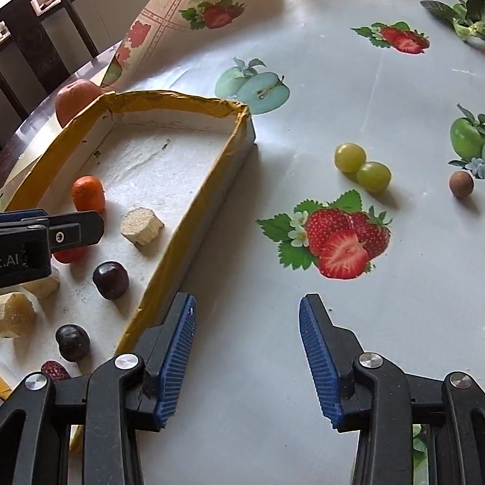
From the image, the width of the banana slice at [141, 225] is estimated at 2.9 cm.
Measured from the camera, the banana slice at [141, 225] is 23.0 cm away.
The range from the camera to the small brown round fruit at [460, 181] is 20.1 cm.
